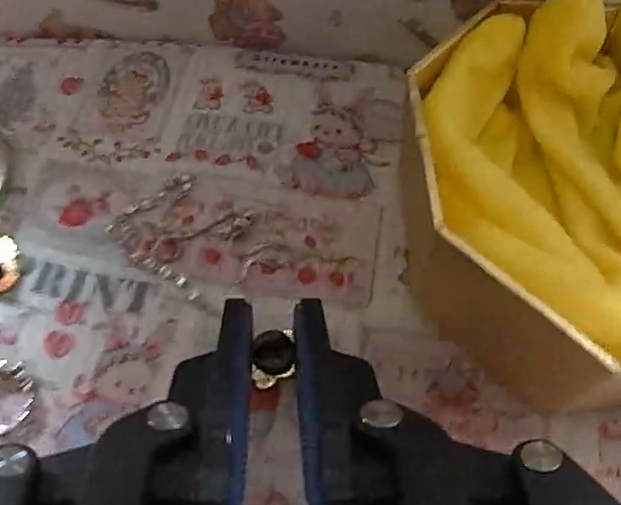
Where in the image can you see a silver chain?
(134, 252)

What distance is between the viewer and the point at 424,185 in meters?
0.116

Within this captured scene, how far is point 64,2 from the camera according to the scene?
6.82 inches

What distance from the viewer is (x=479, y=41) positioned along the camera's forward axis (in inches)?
5.33

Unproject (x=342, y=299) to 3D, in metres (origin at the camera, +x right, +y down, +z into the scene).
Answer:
(0.009, 0.013, 0.141)

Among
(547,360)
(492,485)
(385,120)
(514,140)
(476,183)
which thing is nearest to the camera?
(492,485)

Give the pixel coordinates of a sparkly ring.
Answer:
(3, 397)

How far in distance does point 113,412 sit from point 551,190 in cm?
13.7

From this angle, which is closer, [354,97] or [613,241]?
[613,241]

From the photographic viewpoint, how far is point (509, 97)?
0.148 m

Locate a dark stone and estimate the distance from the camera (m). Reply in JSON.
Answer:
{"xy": [273, 355], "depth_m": 0.127}

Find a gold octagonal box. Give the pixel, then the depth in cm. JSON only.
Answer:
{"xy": [514, 337], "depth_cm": 10.9}

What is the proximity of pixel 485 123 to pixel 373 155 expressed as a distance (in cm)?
3.8

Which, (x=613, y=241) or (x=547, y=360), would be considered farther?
(x=613, y=241)

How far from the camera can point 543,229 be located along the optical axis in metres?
0.121

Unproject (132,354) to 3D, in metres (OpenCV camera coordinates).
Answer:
(-0.047, 0.028, 0.132)

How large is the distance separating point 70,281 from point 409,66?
0.138 meters

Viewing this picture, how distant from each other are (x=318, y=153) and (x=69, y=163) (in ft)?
0.277

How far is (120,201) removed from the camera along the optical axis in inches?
6.11

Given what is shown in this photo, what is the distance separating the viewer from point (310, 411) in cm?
8.7

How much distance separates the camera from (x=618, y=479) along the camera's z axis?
112mm
